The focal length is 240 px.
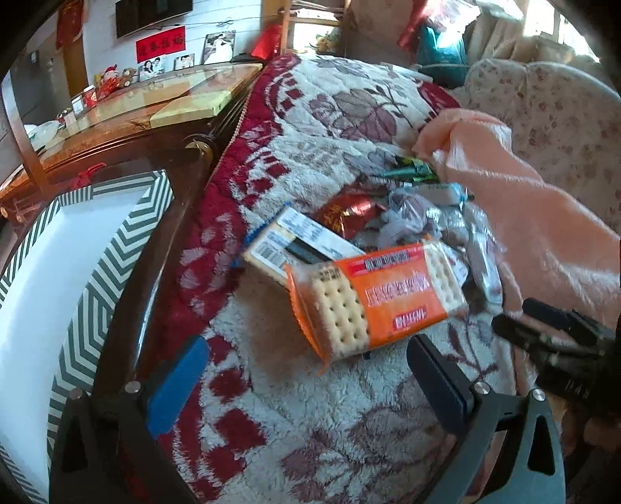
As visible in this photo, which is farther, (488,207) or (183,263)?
(488,207)

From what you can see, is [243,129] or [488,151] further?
[243,129]

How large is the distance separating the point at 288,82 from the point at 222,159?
22.8 centimetres

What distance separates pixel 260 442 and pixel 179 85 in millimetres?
986

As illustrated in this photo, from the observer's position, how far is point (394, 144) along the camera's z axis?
399mm

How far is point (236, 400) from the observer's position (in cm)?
13.4

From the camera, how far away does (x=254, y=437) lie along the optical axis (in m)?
0.12

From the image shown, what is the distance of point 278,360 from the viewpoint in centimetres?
15.1

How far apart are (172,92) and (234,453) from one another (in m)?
0.85

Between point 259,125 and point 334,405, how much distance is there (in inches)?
17.04

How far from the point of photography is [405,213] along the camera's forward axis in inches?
7.61

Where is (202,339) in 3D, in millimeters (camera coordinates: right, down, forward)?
(-49, 34, 101)

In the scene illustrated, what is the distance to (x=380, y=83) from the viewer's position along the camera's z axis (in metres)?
0.39

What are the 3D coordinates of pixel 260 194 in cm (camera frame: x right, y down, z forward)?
(-5.1, -7.9, 24.7)

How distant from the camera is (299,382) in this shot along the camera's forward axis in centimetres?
14.3

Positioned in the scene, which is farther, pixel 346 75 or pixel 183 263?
pixel 346 75

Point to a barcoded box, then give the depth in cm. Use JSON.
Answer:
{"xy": [287, 240], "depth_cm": 17.0}

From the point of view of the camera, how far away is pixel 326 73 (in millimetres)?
377

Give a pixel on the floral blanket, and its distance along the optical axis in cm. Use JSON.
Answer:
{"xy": [310, 426], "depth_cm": 12.7}
